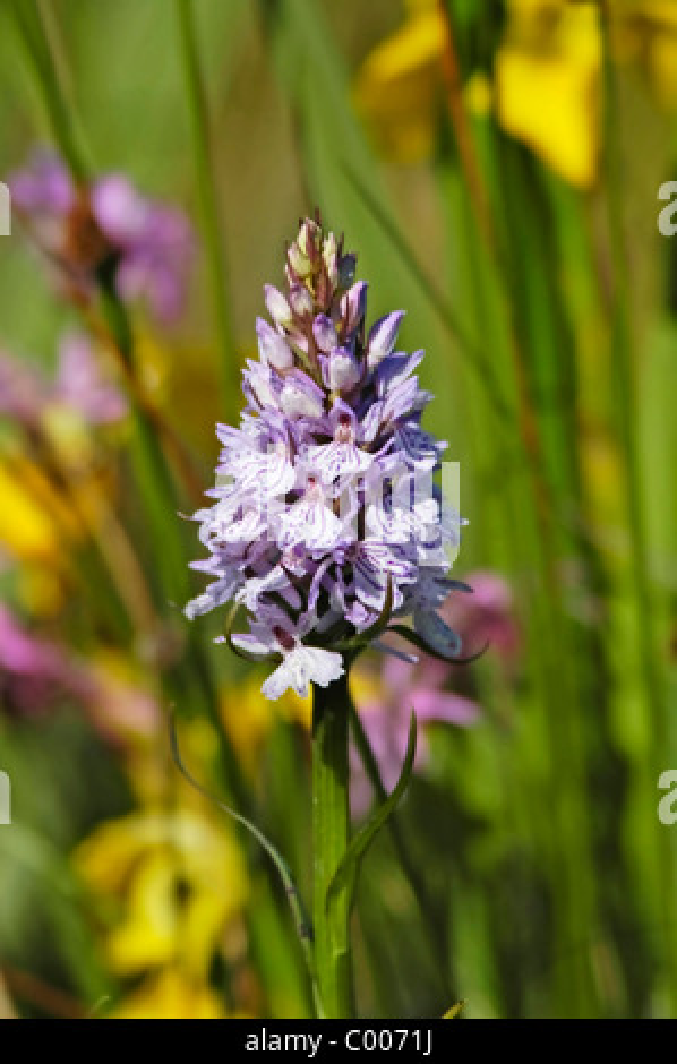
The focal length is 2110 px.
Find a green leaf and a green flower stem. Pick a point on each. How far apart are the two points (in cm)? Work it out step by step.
Green leaf: at (272, 856), depth ~ 32.7 cm
Green flower stem: at (331, 845), depth ~ 32.6 cm
Gap across the image ~ 0.9 cm
Depth gap = 32.7 - 32.6 = 0.1 cm
Straight-line distance = sqrt(gap across the image**2 + depth gap**2) = sqrt(0.9**2 + 0.1**2) = 0.9 cm
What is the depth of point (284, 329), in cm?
31.9
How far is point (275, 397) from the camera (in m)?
0.32
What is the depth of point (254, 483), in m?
0.31
